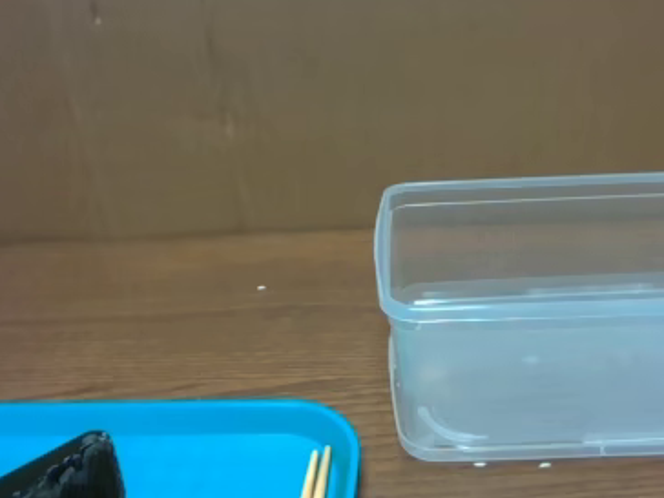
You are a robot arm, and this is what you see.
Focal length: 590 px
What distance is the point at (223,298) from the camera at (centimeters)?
Somewhere near 53.4 centimeters.
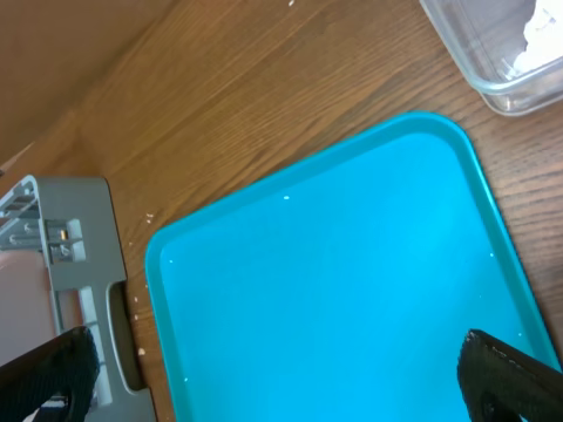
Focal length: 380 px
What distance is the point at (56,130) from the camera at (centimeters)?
Somewhere near 67.5 centimeters.
